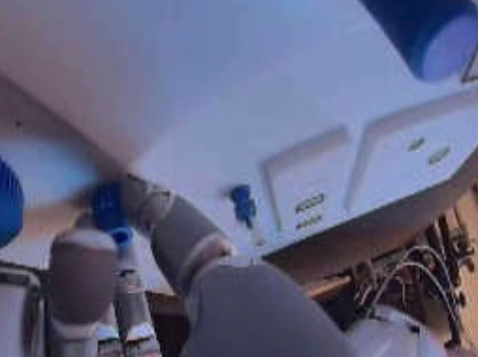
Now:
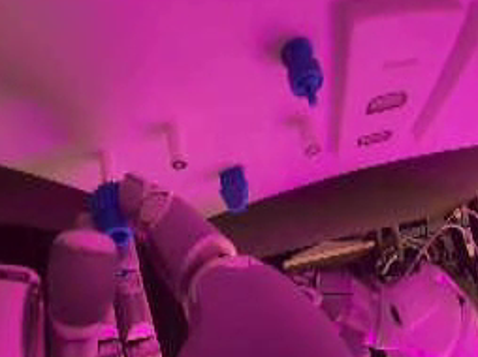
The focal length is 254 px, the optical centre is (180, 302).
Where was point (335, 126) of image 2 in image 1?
[277, 221]
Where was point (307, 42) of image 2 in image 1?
[246, 187]
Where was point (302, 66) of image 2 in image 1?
[243, 205]
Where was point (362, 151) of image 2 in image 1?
[303, 230]
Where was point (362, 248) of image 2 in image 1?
[341, 284]
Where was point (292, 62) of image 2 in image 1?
[238, 201]
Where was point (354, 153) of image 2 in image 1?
[297, 232]
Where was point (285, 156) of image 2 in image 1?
[244, 243]
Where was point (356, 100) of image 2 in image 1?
[286, 209]
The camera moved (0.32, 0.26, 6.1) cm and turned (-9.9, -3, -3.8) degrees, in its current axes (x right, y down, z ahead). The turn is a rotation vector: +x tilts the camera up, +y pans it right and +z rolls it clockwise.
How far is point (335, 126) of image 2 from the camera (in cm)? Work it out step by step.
In image 1: (277, 221)
Lens distortion: too large to triangulate
Depth ≈ 11.9 cm
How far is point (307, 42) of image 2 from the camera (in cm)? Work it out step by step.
In image 1: (246, 187)
Lens distortion: too large to triangulate
Depth ≈ 7.0 cm
